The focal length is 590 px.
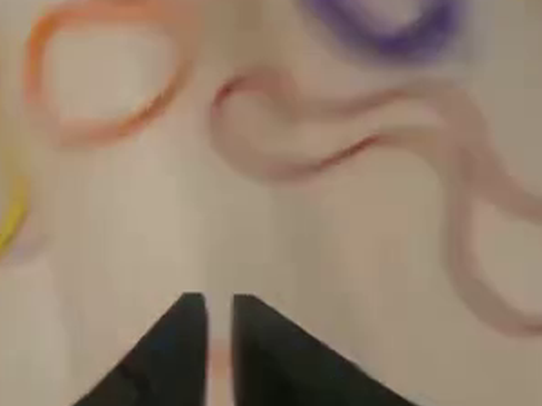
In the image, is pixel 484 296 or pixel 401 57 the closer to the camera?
pixel 484 296

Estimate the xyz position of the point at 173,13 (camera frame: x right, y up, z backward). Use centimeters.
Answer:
(-3.7, 7.1, -21.7)

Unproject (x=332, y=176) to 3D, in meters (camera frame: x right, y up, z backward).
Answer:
(0.019, 0.009, -0.202)

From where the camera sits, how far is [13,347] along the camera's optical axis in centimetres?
17.9

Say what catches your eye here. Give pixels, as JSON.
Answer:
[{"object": "orange rubber band", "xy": [100, 73]}]

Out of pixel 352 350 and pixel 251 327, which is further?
pixel 352 350

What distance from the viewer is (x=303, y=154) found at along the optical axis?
203 millimetres

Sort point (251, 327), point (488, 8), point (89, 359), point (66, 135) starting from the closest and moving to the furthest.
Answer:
point (251, 327)
point (89, 359)
point (66, 135)
point (488, 8)

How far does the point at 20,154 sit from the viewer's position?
0.20 metres

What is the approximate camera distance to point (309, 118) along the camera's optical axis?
20.7 centimetres

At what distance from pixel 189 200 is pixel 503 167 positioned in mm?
102

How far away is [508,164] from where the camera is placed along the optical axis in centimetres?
20.6

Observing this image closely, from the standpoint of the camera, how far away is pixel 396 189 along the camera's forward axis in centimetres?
20.1

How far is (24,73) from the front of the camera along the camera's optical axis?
208 millimetres

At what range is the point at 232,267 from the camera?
19.0 cm

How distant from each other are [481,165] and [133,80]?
0.12m

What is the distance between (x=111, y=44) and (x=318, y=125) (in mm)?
81

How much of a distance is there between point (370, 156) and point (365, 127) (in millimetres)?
11
